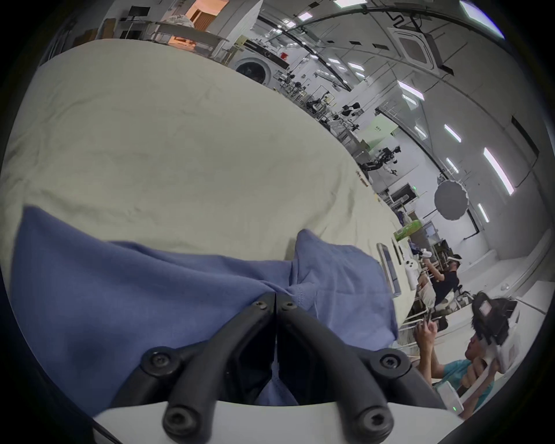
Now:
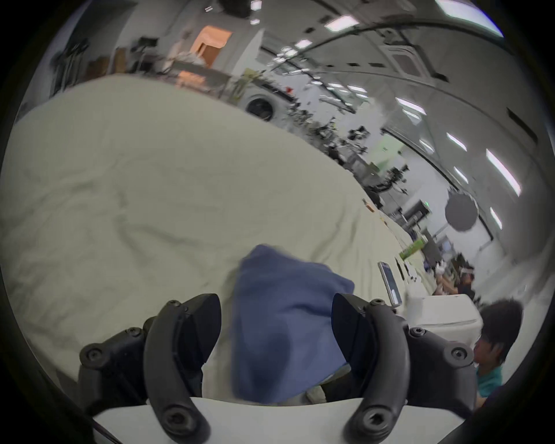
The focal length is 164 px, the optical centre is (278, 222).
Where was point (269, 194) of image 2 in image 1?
[242, 141]
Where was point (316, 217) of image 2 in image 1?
[307, 179]
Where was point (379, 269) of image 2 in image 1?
[378, 251]
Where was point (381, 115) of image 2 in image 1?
[377, 96]
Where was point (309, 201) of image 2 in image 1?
[298, 159]
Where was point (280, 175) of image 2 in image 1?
[261, 125]
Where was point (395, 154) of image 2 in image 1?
[388, 135]
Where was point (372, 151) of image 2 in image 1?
[364, 129]
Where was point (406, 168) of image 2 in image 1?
[398, 150]
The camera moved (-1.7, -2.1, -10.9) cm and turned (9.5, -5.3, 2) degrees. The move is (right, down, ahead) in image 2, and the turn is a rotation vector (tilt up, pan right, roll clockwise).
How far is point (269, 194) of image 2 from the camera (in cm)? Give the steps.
Match in image 1: (242, 141)
Lens distortion: too large to triangulate
Estimated depth ≈ 35.9 cm
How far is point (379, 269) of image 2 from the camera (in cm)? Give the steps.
Match in image 1: (378, 251)
Lens distortion: too large to triangulate
Estimated depth ≈ 44.6 cm
